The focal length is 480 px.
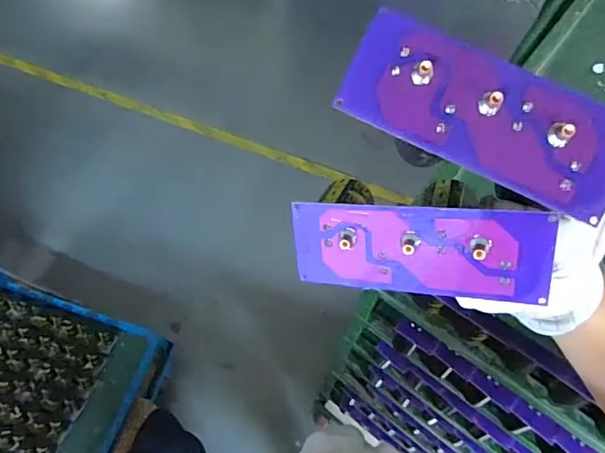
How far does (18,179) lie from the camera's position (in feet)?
5.902

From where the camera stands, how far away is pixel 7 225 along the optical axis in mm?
1681

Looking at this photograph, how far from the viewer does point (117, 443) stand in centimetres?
117.4

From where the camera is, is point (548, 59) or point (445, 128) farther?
point (548, 59)

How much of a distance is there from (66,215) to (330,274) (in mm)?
1772

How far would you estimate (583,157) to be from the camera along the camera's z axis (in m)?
0.232

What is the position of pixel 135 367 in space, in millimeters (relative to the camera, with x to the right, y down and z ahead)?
(-437, 370, 1233)

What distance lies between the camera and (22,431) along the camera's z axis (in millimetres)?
1105

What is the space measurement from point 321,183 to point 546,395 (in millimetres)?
1383

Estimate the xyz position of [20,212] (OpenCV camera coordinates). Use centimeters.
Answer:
(-105.5, -5.3, 174.2)

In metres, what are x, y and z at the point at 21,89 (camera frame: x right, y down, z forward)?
(-1.180, -0.576, 1.952)

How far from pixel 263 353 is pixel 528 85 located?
1292mm

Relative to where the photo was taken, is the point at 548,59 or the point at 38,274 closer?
the point at 548,59

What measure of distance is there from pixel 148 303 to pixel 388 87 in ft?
4.938

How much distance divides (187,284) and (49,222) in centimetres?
59.9

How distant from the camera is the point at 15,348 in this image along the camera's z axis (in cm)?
118.1

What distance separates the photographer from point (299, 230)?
0.291m

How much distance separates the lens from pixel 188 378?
1431 mm

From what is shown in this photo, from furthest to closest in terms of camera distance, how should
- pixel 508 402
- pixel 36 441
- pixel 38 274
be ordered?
pixel 38 274
pixel 36 441
pixel 508 402

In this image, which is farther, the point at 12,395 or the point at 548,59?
the point at 12,395

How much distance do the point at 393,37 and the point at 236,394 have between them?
131.3 cm

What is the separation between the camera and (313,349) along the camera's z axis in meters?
1.387

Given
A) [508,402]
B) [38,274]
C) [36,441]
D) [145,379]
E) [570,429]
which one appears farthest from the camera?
[38,274]
